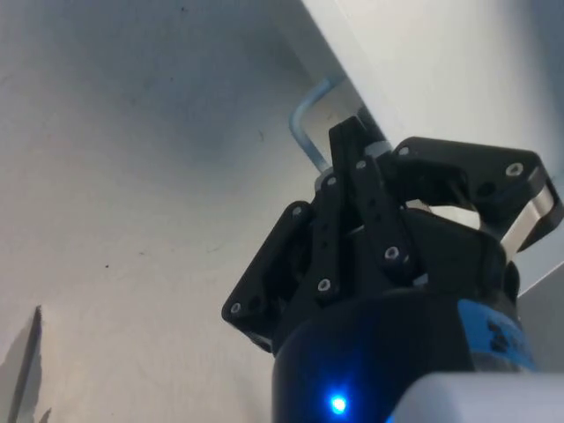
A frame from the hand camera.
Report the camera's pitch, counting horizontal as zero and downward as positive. 56°
